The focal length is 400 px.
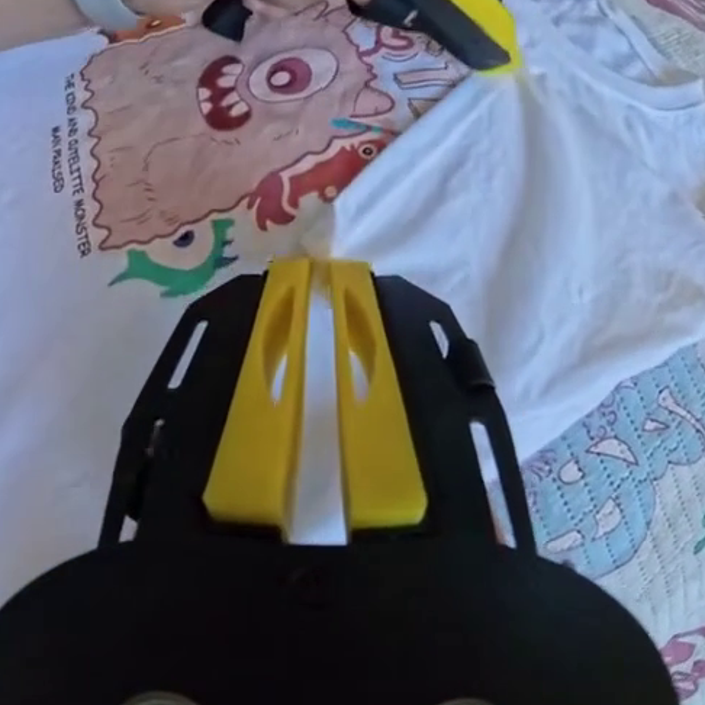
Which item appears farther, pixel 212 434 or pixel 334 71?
pixel 334 71

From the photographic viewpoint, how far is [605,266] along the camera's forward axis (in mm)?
212

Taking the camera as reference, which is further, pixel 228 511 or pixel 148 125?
pixel 148 125

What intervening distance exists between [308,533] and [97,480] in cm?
11.4

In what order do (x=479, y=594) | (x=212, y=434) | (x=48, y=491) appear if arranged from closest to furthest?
(x=479, y=594) → (x=212, y=434) → (x=48, y=491)

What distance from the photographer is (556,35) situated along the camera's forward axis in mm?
223

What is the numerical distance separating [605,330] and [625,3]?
0.335 metres

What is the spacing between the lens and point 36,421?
18.9 cm

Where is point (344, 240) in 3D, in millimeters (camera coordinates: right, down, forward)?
(-4, -57, 202)

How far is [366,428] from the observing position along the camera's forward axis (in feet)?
0.244

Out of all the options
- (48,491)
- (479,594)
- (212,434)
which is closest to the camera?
(479,594)

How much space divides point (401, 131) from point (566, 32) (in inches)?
7.13

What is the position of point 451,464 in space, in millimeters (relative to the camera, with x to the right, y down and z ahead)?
(17, 20, 70)

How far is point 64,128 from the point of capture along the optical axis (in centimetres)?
19.6

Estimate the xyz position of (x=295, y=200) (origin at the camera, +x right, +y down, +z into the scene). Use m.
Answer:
(-0.030, -0.080, 0.204)

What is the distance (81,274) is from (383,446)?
20.7 centimetres

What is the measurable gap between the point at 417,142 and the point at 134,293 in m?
0.179

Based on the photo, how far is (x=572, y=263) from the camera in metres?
0.211

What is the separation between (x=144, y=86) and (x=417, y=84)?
0.585ft

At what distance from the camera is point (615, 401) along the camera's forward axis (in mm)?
208

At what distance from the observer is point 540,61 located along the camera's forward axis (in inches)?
8.61

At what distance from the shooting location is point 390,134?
208 mm
